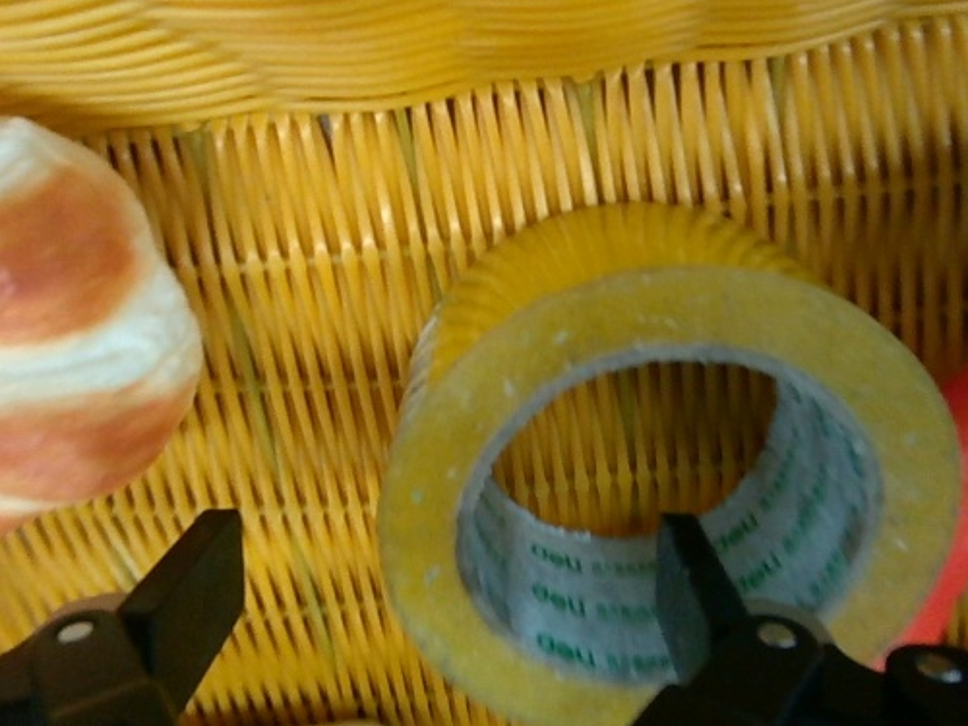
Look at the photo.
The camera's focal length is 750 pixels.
Getting the TCP in line with the tape at [645, 312] takes 3.7cm to the right and 5.9cm up.
Measured against the claw, the croissant at [6, 308] lies left.
